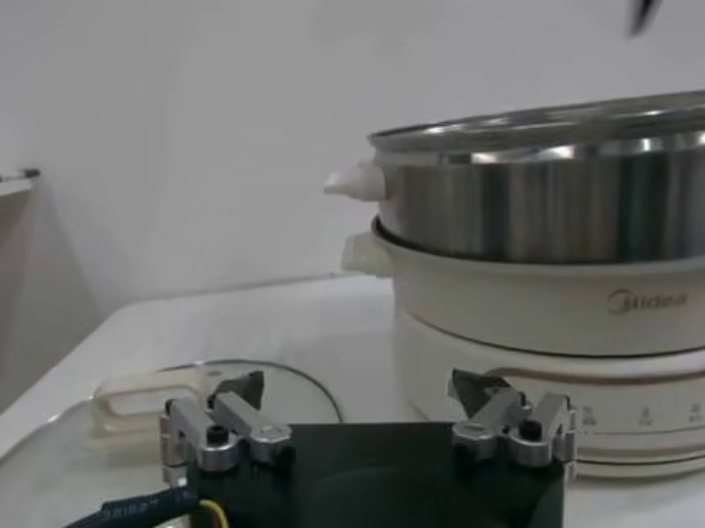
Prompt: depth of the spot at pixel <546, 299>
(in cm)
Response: 26.7 centimeters

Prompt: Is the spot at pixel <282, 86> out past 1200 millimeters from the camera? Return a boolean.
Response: false

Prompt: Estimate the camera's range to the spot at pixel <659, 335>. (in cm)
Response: 26.0 centimeters

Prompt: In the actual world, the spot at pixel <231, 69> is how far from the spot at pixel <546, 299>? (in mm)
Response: 549 millimeters

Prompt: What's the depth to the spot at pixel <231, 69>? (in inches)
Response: 25.4 inches

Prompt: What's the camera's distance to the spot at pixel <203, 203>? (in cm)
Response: 69.7 centimeters

